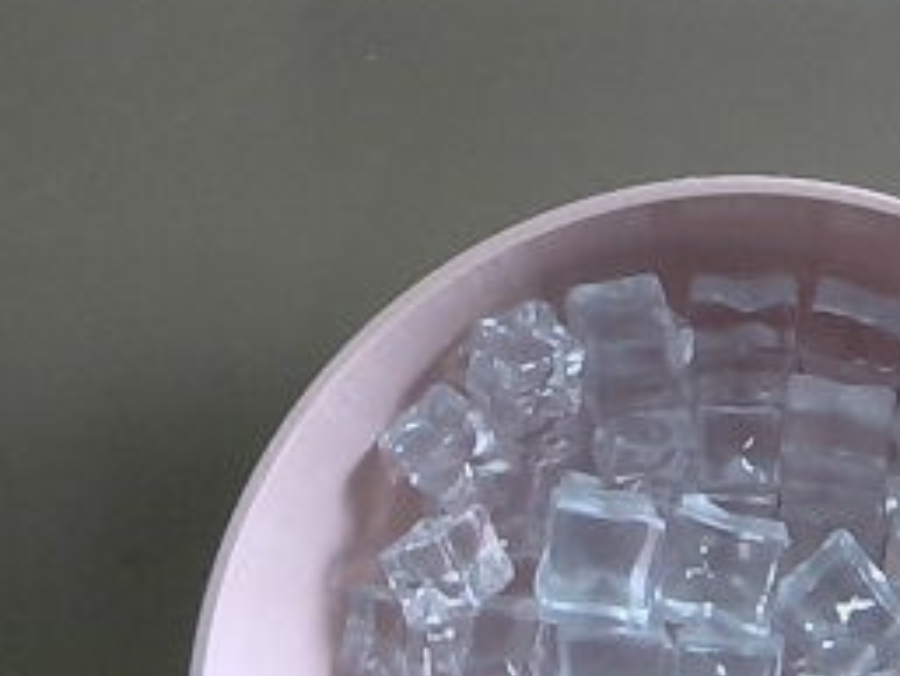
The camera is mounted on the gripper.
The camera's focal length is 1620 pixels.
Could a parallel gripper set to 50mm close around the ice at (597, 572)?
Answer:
yes
